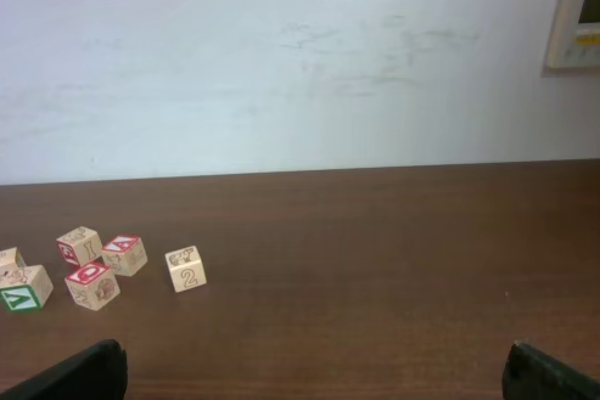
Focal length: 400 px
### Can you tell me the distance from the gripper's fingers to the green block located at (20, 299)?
Approx. 15 in.

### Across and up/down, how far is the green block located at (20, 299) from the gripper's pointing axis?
Left by 11 in, down by 6 in.

